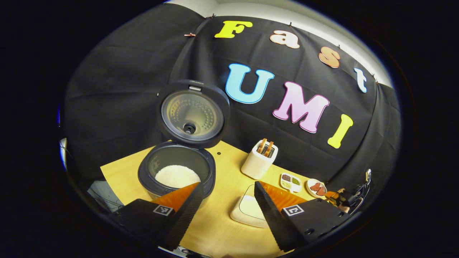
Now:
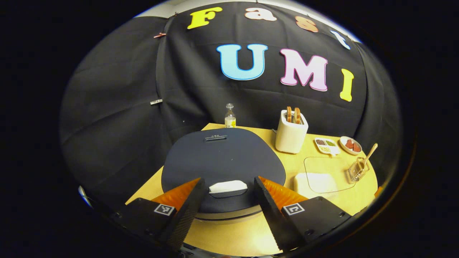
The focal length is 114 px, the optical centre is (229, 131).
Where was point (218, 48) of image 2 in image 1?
[230, 65]
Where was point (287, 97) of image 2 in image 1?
[273, 129]
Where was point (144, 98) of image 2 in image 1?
[155, 88]
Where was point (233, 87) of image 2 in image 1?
[230, 106]
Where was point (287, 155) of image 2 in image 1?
[247, 178]
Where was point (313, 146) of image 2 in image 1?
[277, 179]
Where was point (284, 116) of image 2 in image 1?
[257, 146]
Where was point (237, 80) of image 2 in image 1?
[235, 100]
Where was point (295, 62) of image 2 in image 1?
[294, 98]
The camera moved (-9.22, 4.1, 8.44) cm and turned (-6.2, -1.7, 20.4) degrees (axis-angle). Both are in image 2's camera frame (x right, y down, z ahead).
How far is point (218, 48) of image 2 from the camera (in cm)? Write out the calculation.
In image 1: (230, 65)
Lens distortion: too large to triangulate
Depth ≈ 60.0 cm
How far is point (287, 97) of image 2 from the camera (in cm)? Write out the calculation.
In image 1: (273, 129)
Lens distortion: too large to triangulate
Depth ≈ 64.9 cm
